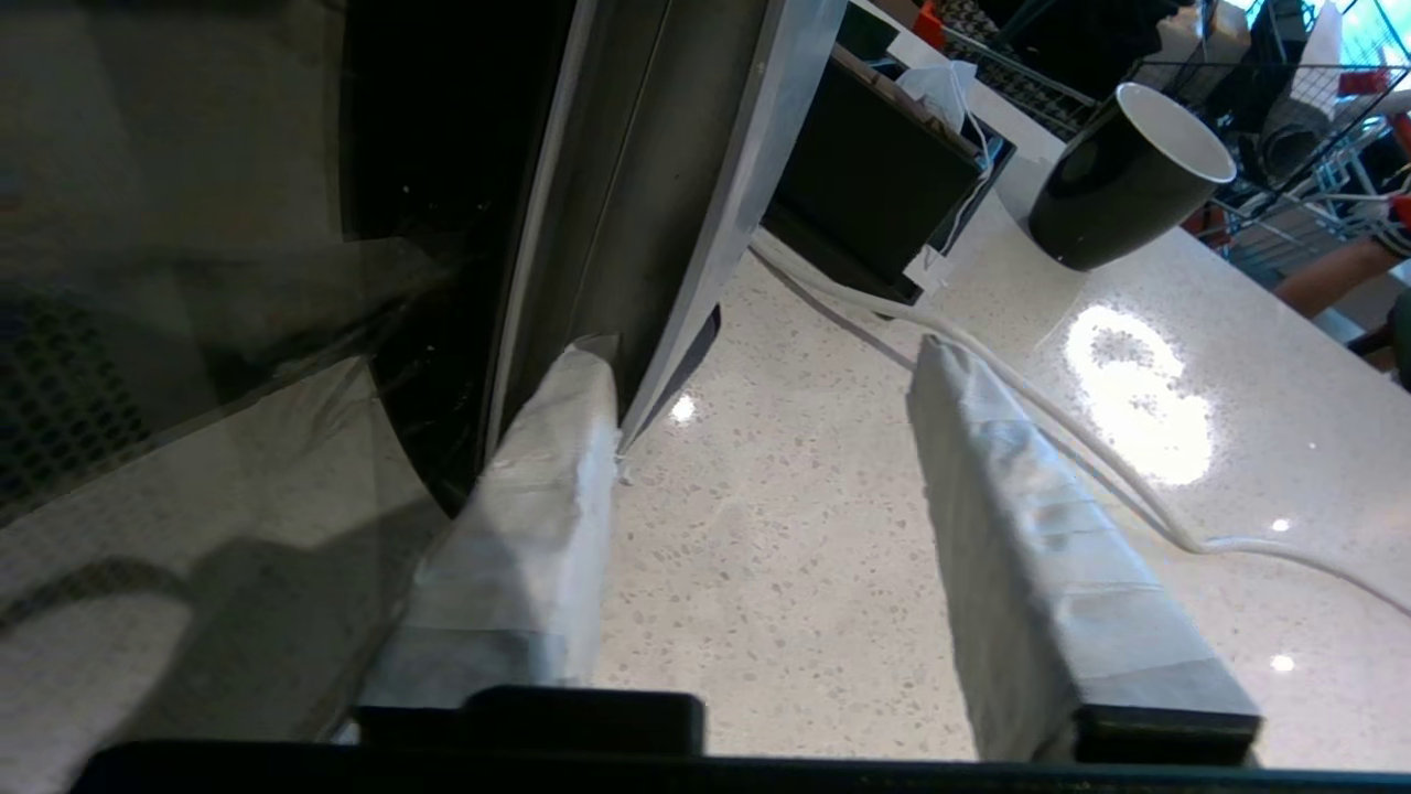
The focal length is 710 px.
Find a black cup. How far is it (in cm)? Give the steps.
Position in the image: (1143, 167)
Endpoints: (1064, 264), (1190, 115)
Span in pixels = sqrt((1190 - 1064)**2 + (264 - 115)**2) = 195 px
Real span ~ 13.2 cm
Depth = focal length * real span / span in pixels = 710 * 13.2 / 195 = 48.1 cm
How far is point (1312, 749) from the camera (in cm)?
32.8
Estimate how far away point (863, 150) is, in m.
0.351
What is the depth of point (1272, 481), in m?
0.444
